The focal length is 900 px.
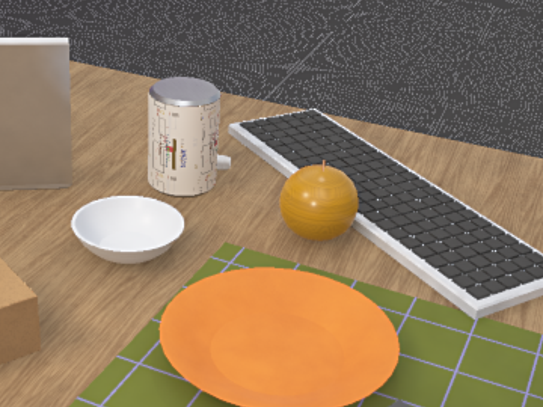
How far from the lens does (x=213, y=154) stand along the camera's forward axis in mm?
958

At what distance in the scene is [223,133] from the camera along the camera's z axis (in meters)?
1.118

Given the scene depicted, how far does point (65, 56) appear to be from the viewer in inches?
32.08

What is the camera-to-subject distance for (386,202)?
3.135ft

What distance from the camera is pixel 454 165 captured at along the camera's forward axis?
109.2 cm

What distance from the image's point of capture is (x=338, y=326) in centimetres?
76.9

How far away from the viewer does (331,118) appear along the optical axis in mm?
1187

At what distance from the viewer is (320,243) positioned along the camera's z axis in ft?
2.966

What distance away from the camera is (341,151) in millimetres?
1058

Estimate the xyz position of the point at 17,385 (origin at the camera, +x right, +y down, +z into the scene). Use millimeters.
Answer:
(-194, 139, 679)
